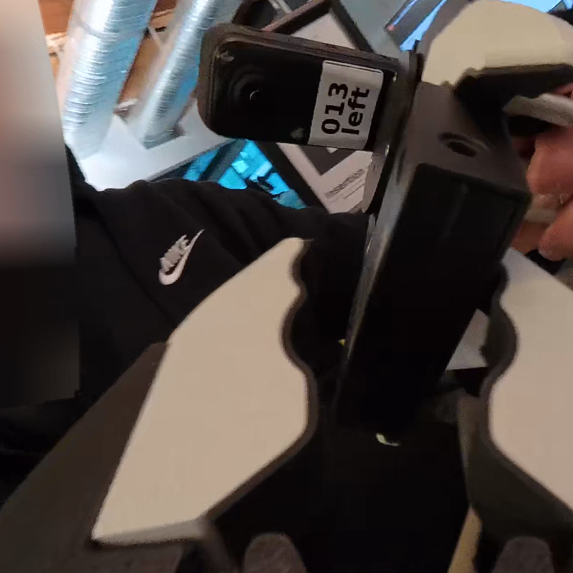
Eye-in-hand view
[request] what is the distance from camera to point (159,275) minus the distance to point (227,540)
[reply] 0.350m behind.
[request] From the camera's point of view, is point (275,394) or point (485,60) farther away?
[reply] It's point (485,60).
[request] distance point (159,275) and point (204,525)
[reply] roughly 0.363m
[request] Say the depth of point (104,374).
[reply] About 0.375m from the camera.
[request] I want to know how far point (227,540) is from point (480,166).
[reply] Around 0.076m, point to point.
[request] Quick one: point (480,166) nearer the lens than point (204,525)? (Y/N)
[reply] N
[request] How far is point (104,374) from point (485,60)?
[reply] Somewhere around 0.335m.
